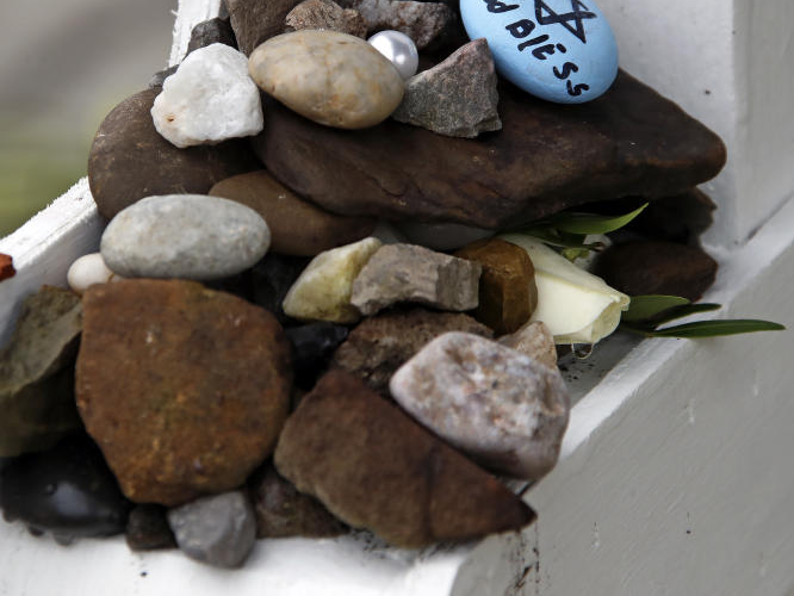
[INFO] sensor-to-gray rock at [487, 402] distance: 43.8 centimeters
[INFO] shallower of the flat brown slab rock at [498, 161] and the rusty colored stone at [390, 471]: the rusty colored stone
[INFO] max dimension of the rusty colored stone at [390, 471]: 5.9 centimeters
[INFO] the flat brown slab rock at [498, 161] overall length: 12.5 centimeters
